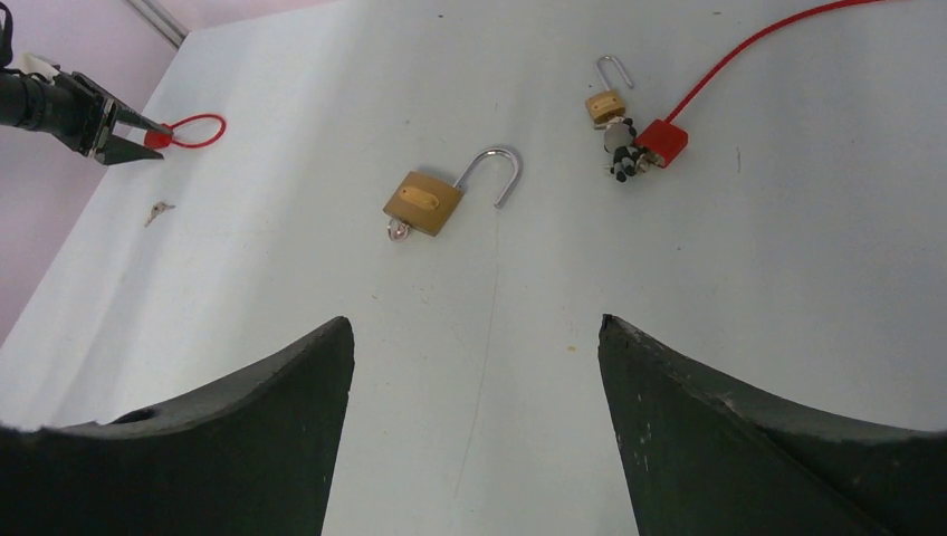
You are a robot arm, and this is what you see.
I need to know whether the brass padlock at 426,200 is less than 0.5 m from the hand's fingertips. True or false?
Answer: true
